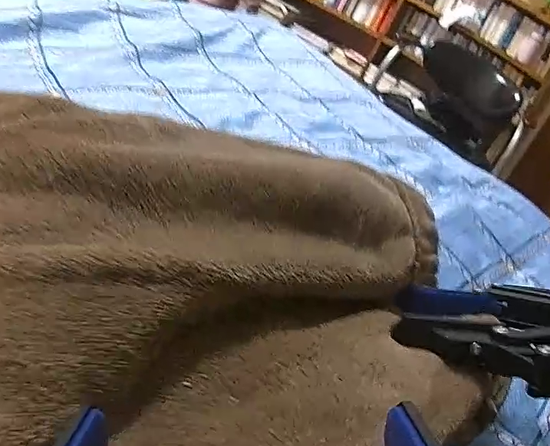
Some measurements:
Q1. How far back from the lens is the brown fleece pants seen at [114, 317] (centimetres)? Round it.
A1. 13

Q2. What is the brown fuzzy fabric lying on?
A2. It is lying on a light blue bedspread with stitched lines.

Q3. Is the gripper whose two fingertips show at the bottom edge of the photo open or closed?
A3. It is open, with its two blue fingertips apart.

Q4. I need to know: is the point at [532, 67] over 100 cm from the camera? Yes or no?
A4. yes

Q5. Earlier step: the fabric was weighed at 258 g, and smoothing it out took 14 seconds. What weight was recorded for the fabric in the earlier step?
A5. The recorded weight was 258 g.

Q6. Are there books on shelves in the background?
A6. Yes, there are.

